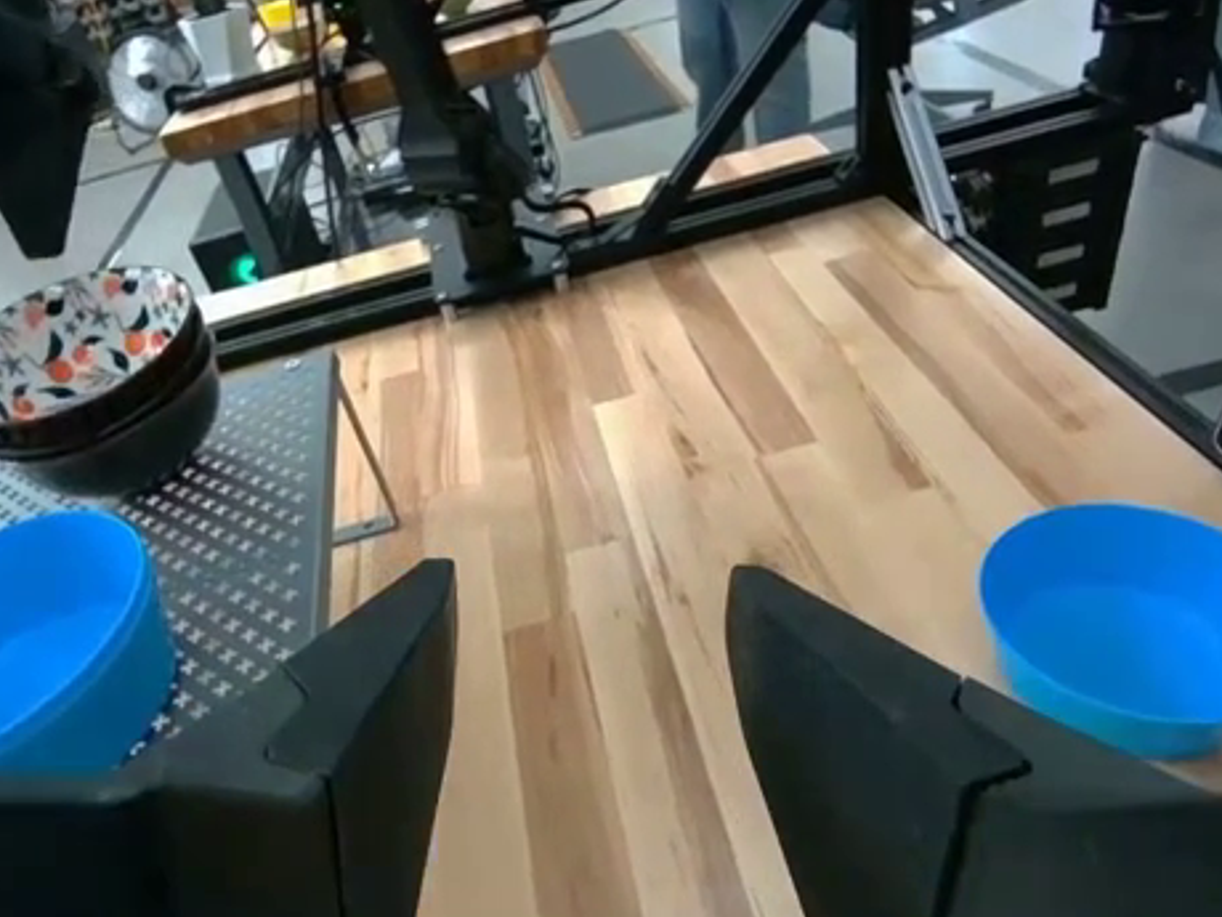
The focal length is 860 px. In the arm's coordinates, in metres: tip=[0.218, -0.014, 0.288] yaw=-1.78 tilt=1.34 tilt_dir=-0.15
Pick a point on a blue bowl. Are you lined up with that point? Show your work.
Blue bowl: at (1151, 623)
Where the gripper would land, going straight down: below the image
Gap right in the image ≈ 0.227 m
Gap up in the image ≈ 0.214 m
Image right, in the arm's axes = (cos(yaw), sin(yaw)) = (cos(-1.78), sin(-1.78)) = (-0.208, -0.978)
Image up, in the arm's axes = (-sin(yaw), cos(yaw)) = (0.978, -0.208)
Move = gap right × image right + gap up × image up = 0.227 × (-0.208, -0.978) + 0.214 × (0.978, -0.208) = (0.162, -0.267) m
Goal = tip + move = (0.218, -0.014) + (0.162, -0.267) = (0.380, -0.281) m
Distance to move = √(0.162² + (-0.267)²) = 0.312 m
Lined up (within 0.02 m)? 0.312 ≥ 0.02, so no
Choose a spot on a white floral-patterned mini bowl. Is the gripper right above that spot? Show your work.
White floral-patterned mini bowl: at (88, 328)
Where the gripper would land, going straight down: below the image
Gap right in the image ≈ -0.260 m
Gap up in the image ≈ 0.327 m
Image right, in the arm's axes = (cos(yaw), sin(yaw)) = (cos(-1.78), sin(-1.78)) = (-0.208, -0.978)
Image up, in the arm's axes = (-sin(yaw), cos(yaw)) = (0.978, -0.208)
Move = gap right × image right + gap up × image up = -0.260 × (-0.208, -0.978) + 0.327 × (0.978, -0.208) = (0.374, 0.186) m
Goal = tip + move = (0.218, -0.014) + (0.374, 0.186) = (0.592, 0.172) m
Distance to move = √(0.374² + 0.186²) = 0.418 m
Lined up (within 0.02 m)? 0.418 ≥ 0.02, so no
